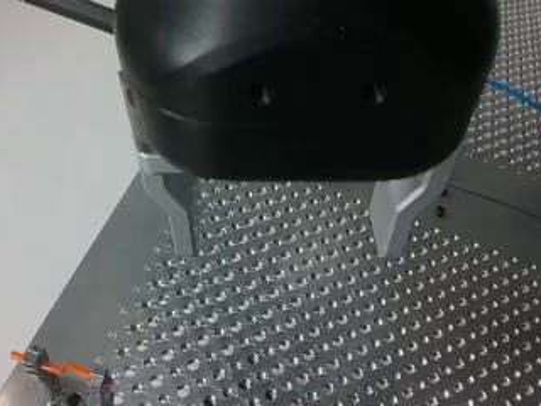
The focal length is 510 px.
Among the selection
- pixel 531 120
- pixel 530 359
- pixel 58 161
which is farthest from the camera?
pixel 531 120

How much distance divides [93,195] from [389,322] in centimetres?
28.0

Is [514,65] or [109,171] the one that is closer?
[109,171]

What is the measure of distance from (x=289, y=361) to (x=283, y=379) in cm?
1.7

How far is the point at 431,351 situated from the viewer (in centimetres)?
42.3

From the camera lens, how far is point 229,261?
431 millimetres

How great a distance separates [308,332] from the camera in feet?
1.34

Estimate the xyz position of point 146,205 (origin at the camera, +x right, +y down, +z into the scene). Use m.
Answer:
(-0.109, 0.002, 0.446)

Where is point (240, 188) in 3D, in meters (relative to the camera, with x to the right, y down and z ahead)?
(-0.028, -0.013, 0.481)

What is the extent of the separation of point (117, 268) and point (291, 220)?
0.528 ft

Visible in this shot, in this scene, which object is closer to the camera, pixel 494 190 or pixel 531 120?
pixel 494 190

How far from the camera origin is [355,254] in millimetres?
465

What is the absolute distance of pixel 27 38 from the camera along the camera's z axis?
0.58 metres

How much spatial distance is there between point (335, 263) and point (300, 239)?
0.04 metres

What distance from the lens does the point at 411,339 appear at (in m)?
0.42

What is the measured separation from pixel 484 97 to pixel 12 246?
564 millimetres

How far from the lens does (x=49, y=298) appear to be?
38.1cm

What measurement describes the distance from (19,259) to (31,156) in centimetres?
11.6

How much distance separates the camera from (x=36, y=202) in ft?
1.43

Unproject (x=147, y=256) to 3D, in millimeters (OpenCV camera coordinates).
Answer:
(-100, 44, 416)

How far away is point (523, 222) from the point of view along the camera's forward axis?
53.9 cm

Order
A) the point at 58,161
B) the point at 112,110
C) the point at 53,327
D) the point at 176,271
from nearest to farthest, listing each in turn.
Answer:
the point at 53,327 < the point at 176,271 < the point at 58,161 < the point at 112,110

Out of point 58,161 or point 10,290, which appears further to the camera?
point 58,161
